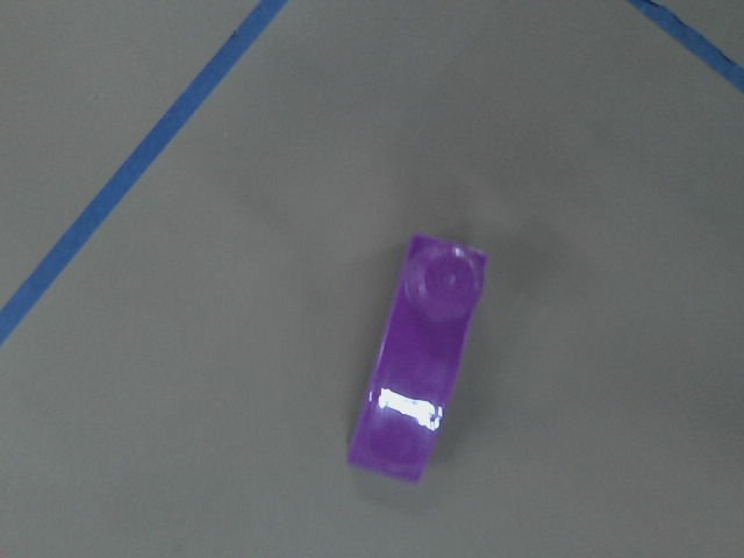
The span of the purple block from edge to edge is 1.3 inches.
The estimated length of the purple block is 3.8 inches.
